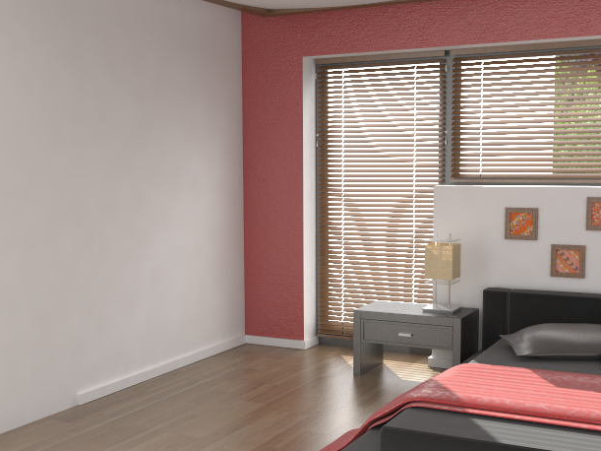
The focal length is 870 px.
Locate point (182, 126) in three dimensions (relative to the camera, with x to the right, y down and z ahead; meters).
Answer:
(-0.78, -0.65, 5.77)

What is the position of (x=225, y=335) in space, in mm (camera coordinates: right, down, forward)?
(-547, 802, 6340)

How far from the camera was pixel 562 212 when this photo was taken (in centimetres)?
539

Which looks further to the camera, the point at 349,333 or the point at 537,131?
the point at 349,333

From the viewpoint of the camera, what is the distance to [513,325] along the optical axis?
5384 millimetres

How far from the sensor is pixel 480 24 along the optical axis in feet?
18.5

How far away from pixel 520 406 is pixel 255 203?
3.22 meters

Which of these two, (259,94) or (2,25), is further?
(259,94)

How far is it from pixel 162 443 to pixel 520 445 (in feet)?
5.89

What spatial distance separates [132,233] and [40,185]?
0.84 metres

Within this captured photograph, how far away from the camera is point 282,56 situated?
6282mm

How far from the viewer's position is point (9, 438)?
4305 millimetres

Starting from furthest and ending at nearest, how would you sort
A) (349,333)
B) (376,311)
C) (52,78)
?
1. (349,333)
2. (376,311)
3. (52,78)

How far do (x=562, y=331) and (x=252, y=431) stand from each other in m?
1.77

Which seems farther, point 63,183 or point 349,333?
point 349,333

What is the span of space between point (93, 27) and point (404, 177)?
7.89 feet

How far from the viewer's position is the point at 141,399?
5.03 m

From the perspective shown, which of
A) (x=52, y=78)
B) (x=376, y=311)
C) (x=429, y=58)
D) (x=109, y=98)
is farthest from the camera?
(x=429, y=58)

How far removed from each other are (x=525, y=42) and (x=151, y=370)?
3.15 meters

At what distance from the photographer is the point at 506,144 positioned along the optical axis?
5792mm

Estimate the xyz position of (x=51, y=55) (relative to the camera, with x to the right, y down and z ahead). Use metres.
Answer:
(-1.33, -0.91, 4.65)

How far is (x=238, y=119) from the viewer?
642 centimetres

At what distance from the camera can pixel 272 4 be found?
18.1ft
